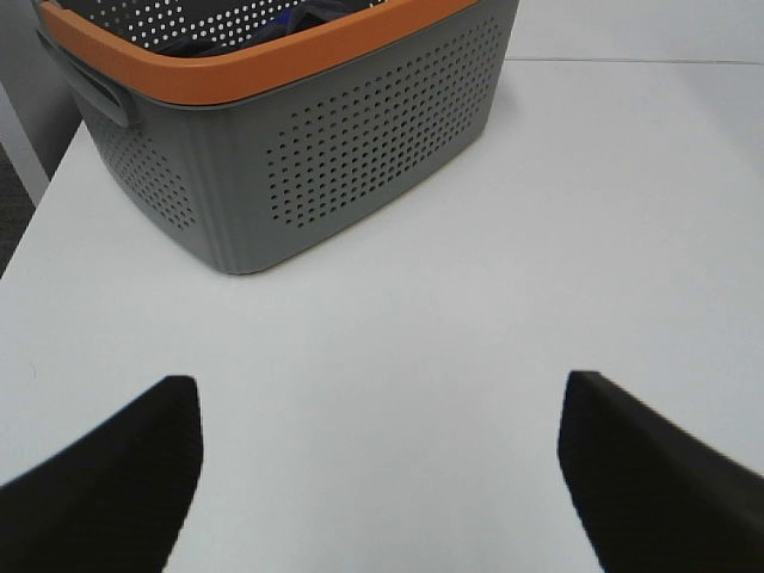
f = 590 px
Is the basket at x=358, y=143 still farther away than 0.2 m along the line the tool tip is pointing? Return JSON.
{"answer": true}
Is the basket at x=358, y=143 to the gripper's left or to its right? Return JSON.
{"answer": "left"}
